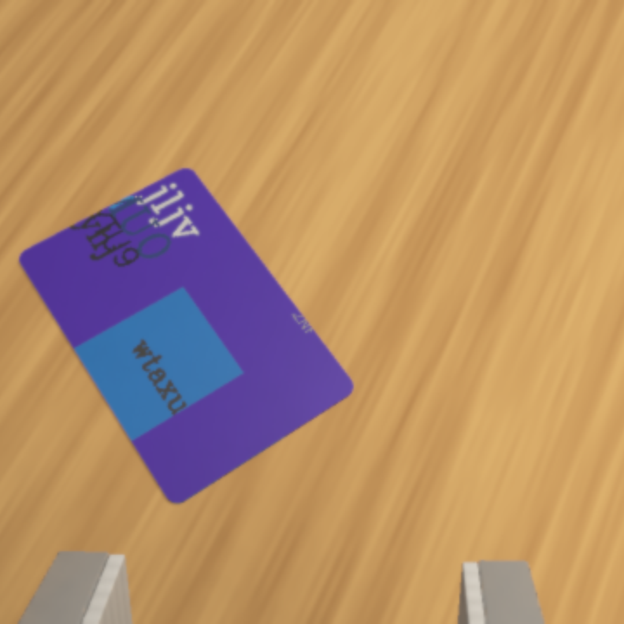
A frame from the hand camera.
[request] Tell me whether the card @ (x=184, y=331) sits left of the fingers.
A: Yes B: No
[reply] A
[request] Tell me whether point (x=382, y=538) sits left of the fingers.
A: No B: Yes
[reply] A
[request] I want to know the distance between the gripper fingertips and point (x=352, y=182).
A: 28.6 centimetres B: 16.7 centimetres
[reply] B
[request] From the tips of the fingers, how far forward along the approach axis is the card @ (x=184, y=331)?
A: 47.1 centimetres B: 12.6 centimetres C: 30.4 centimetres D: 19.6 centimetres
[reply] B
